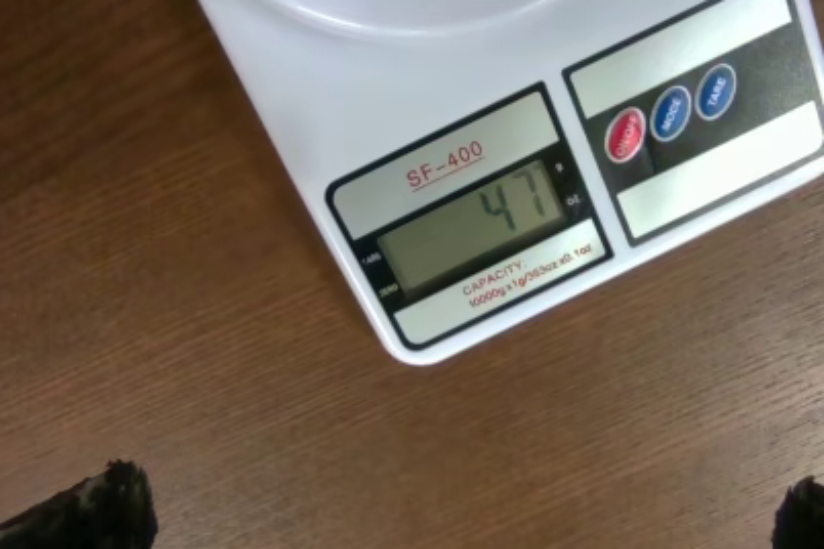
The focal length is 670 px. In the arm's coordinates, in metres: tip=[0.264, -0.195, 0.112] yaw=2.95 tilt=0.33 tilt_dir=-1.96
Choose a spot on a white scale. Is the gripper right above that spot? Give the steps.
White scale: pixel (497, 134)
Where the gripper would land: (449, 346)
Offset right in the image ≈ 0.013 m
Offset up in the image ≈ 0.062 m
Image right, in the arm's axes = (cos(yaw), sin(yaw)) = (cos(2.95), sin(2.95)) = (-0.982, 0.190)
Image up, in the arm's axes = (-sin(yaw), cos(yaw)) = (-0.190, -0.982)
Move = offset right · image right + offset up · image up = 0.013 · (-0.982, 0.190) + 0.062 · (-0.190, -0.982) = (-0.025, -0.058) m
New position = tip + move = (0.264, -0.195) + (-0.025, -0.058) = (0.239, -0.253) m
Distance to move = √((-0.025)² + (-0.058)²) = 0.063 m
Lined up (within 0.02 m)? 0.063 ≥ 0.02, so no
